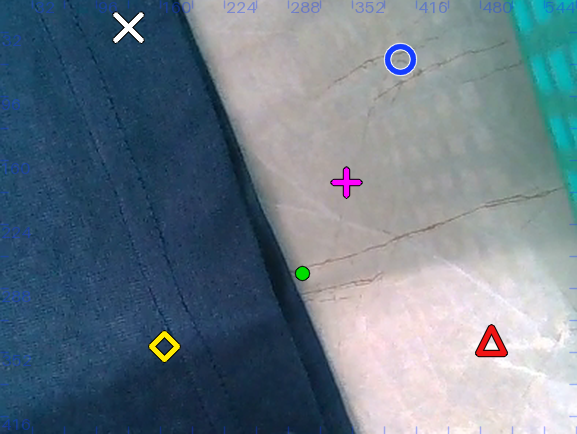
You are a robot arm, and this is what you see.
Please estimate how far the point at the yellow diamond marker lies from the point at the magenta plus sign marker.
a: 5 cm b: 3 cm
a: 5 cm
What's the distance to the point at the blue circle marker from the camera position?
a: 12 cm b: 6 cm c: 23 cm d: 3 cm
a: 12 cm
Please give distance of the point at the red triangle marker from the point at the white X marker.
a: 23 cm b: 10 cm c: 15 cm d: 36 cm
b: 10 cm
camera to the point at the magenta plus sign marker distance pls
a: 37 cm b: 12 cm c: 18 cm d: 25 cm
b: 12 cm
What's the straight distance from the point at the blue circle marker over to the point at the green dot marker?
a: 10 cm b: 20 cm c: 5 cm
c: 5 cm
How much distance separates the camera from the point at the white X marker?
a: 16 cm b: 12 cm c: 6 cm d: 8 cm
b: 12 cm
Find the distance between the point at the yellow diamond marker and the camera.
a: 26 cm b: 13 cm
b: 13 cm
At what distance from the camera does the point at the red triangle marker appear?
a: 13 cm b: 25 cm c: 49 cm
a: 13 cm
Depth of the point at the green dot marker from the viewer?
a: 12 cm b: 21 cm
a: 12 cm
